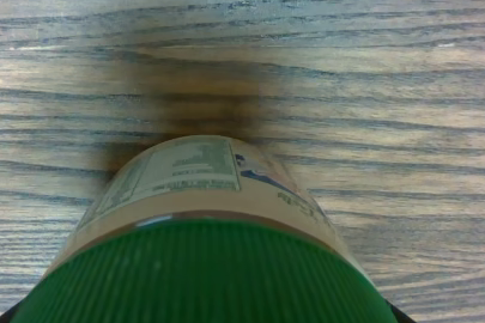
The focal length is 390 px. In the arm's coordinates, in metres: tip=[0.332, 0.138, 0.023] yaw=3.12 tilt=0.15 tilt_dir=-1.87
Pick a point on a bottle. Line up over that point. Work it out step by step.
Bottle: pixel (201, 290)
Where the gripper would land: (212, 243)
Offset right in the picture: about -0.004 m
Offset up in the picture: about 0.029 m (as if seen from straight overhead; perspective puts the point's pixel below the landing spot)
Picture right, in the arm's axes = (cos(yaw), sin(yaw)) = (cos(3.12), sin(3.12)) = (-1.000, 0.022)
Picture up, in the arm's axes = (-sin(yaw), cos(yaw)) = (-0.022, -1.000)
Move = offset right * picture right + offset up * picture up = -0.004 * (-1.000, 0.022) + 0.029 * (-0.022, -1.000) = (0.003, -0.029) m
Goal = tip + move = (0.332, 0.138) + (0.003, -0.029) = (0.335, 0.109) m
Length of the move = sqrt(0.003^2 + (-0.029)^2) = 0.029 m
Lined up already (within 0.02 m)? 0.029 >= 0.02, so no
